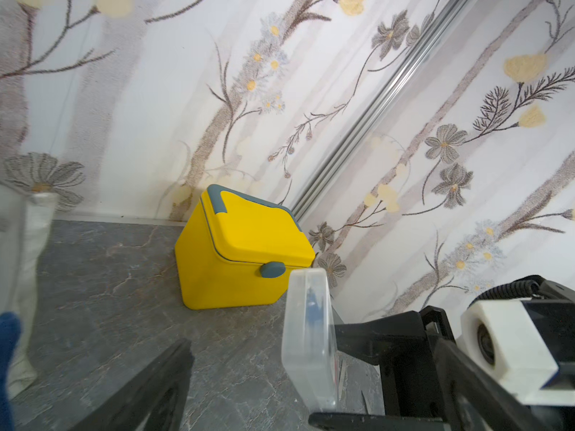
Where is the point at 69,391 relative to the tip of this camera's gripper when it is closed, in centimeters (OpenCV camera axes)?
(-23.0, 11.8, 17.8)

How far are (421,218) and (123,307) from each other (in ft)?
2.105

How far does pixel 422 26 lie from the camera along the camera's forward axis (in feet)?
1.984

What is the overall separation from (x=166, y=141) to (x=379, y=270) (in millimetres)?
585

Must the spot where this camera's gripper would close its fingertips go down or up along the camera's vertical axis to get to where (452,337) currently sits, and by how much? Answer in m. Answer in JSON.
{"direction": "down", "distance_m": 0.035}

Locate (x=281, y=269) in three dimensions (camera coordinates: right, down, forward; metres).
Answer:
(-0.008, 0.087, 0.422)

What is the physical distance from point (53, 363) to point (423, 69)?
895 millimetres

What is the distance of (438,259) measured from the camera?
57.3 centimetres

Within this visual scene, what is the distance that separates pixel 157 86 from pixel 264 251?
29.1 cm

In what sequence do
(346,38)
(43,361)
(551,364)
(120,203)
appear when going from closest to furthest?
(551,364) → (43,361) → (120,203) → (346,38)

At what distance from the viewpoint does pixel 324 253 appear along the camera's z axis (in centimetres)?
77.3

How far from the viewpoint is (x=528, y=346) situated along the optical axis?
0.295 ft

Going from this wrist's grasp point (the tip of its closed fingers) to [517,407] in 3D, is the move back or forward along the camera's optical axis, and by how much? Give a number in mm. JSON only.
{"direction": "back", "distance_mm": 39}

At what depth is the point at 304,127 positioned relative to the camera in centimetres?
62.2

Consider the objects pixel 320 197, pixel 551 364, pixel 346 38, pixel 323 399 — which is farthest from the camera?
pixel 320 197

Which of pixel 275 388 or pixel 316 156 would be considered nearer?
pixel 275 388

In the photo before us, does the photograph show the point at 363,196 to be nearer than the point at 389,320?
No

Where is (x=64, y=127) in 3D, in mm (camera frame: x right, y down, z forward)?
(-305, -115, 370)

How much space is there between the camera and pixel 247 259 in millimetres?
380

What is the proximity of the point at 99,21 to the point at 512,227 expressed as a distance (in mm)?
795

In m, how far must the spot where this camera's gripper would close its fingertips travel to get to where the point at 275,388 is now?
0.377

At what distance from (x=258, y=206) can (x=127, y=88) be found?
0.258m

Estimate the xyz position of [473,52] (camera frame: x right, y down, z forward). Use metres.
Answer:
(0.480, -0.394, 0.566)

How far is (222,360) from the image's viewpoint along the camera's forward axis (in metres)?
0.386

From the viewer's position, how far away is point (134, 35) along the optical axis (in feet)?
1.124

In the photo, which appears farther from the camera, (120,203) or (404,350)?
(120,203)

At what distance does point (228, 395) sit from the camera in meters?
0.355
